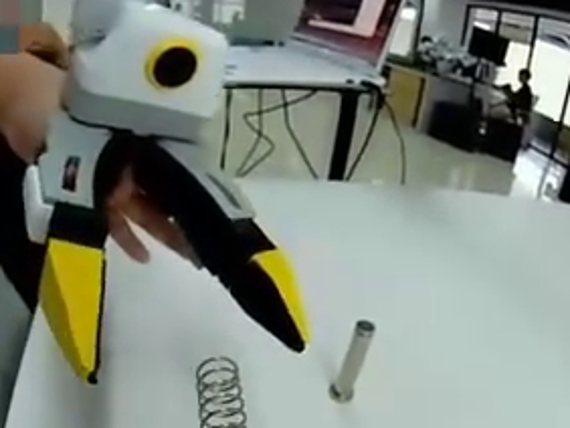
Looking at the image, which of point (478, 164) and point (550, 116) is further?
point (550, 116)

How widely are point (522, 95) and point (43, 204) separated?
5771 millimetres

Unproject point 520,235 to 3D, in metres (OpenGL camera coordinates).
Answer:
(0.361, -0.019, -0.583)

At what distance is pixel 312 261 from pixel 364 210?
0.166m

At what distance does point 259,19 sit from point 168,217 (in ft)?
18.224

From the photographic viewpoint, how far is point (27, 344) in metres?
0.247

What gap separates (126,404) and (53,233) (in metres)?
0.134

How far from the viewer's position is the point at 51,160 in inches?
6.57

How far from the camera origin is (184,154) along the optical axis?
0.223m

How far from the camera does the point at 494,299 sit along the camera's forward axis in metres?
0.401

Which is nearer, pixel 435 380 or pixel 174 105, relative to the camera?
pixel 174 105

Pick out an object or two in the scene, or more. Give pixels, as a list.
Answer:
- spring (225, 414)

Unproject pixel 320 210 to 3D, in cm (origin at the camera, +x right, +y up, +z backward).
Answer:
(4.4, 0.4, -53.0)

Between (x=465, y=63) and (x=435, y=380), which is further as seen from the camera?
(x=465, y=63)

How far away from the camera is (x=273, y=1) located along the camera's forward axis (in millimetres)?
5126

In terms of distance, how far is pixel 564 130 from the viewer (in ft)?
15.039

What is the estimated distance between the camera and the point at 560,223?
690mm

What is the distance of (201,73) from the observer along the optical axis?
0.202 m
